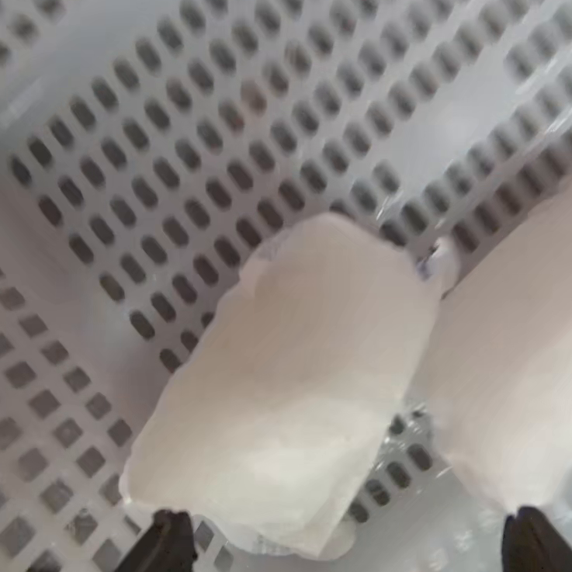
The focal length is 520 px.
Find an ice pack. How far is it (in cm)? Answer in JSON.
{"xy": [286, 373], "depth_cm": 14.1}
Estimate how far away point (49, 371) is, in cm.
16.5
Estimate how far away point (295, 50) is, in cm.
17.6
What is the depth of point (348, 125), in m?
0.178
